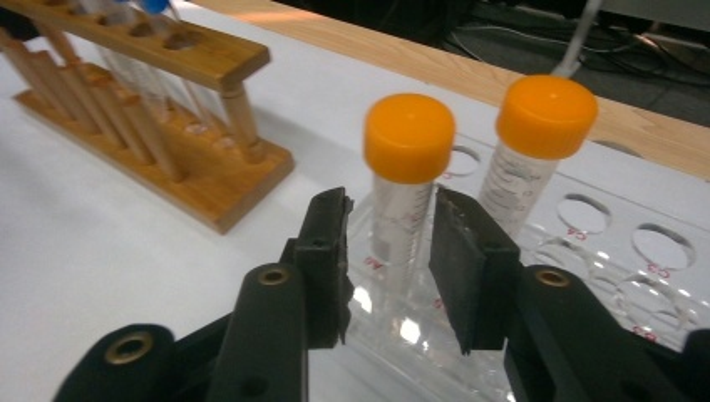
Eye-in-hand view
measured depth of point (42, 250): 21.0 centimetres.
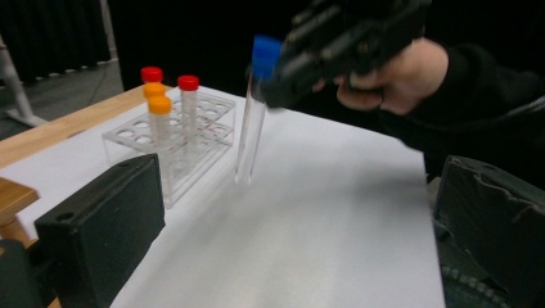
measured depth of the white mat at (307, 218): 32.3 centimetres.
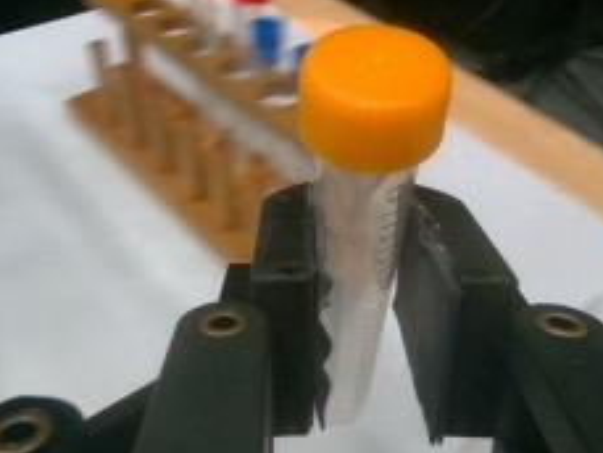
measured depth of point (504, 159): 39.8 centimetres.
